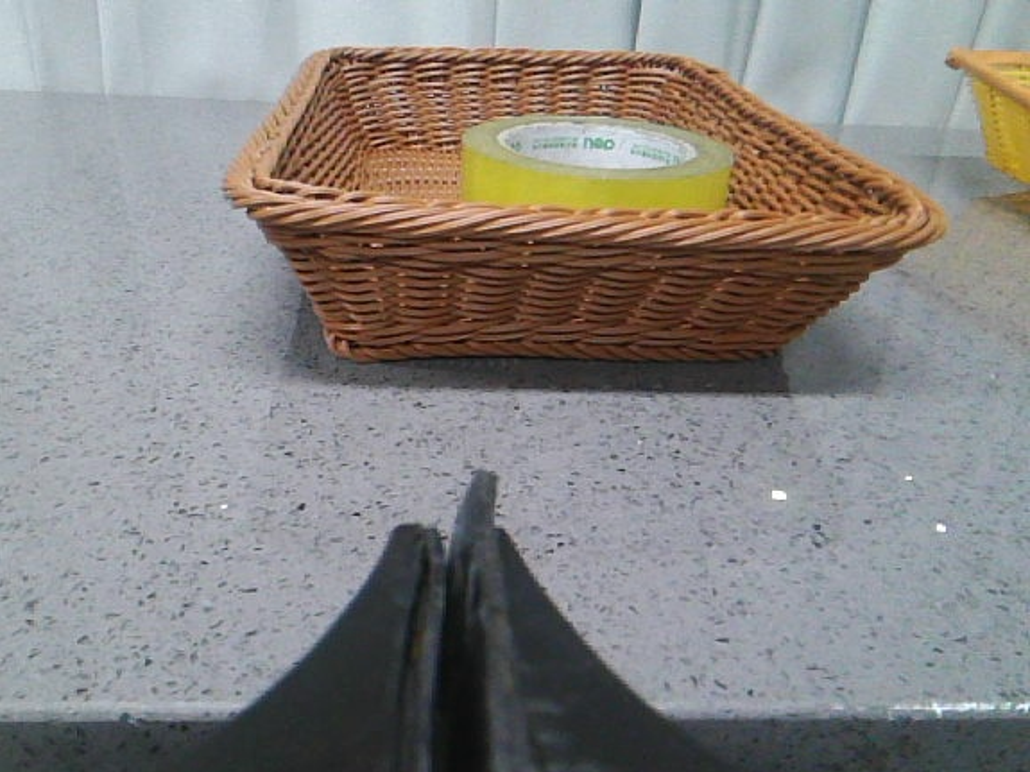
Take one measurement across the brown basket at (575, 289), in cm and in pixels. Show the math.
True span ≈ 23.3 cm
Opposite edges: (233, 205), (937, 205)
Apparent span = 937 - 233 = 704 px
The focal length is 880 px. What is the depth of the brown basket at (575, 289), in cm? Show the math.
Distance = focal length · true span / apparent span = 880 · 23.3 / 704 = 29.1 cm
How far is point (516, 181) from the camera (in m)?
0.33
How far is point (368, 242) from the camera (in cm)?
27.1
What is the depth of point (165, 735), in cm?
18.1
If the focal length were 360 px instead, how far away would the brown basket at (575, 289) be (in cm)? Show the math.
Distance = focal length · true span / apparent span = 360 · 23.3 / 704 = 11.9 cm
